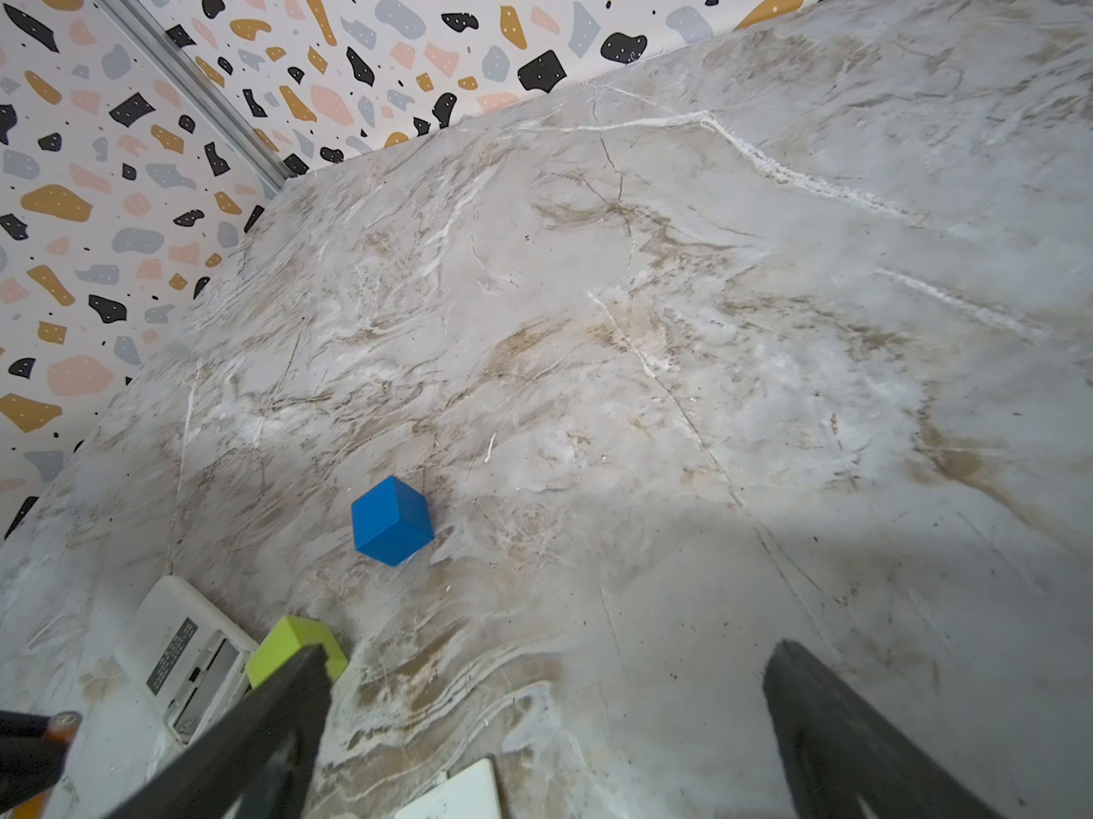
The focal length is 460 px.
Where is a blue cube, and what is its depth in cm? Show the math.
Location: (393, 521)
Opposite edges: (367, 492), (412, 554)
Span in pixels = √((412 - 367)² + (554 - 492)²) = 77 px
True span ≈ 4.1 cm
Distance = focal length × true span / span in pixels = 460 × 4.1 / 77 = 24.5 cm
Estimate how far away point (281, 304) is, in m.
0.521
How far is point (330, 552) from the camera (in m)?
0.290
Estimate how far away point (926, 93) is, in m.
0.271
